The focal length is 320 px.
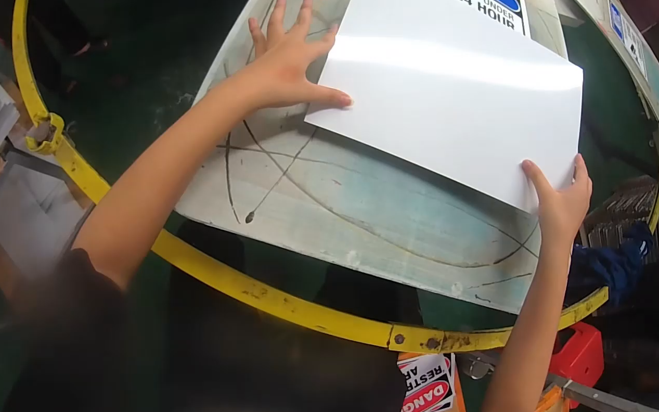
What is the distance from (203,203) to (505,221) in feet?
1.263

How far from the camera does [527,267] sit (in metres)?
0.391

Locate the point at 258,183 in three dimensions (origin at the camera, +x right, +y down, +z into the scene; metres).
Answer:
(-0.076, -0.025, 0.336)

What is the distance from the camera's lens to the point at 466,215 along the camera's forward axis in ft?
1.256

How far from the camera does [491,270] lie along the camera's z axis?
0.379 metres

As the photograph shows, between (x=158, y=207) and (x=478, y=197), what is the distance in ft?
1.208

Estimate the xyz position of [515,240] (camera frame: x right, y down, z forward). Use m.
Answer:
(0.261, 0.043, 0.391)

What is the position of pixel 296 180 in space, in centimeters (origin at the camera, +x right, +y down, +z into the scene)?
(-3.5, -2.8, 34.2)

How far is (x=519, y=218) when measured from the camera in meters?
0.397

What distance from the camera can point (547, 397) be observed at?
490mm

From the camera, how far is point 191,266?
44.1 centimetres

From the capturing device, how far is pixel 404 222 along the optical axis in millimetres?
368

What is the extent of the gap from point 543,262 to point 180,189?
388 mm

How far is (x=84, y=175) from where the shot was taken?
0.425 meters

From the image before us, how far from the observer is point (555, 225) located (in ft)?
0.950
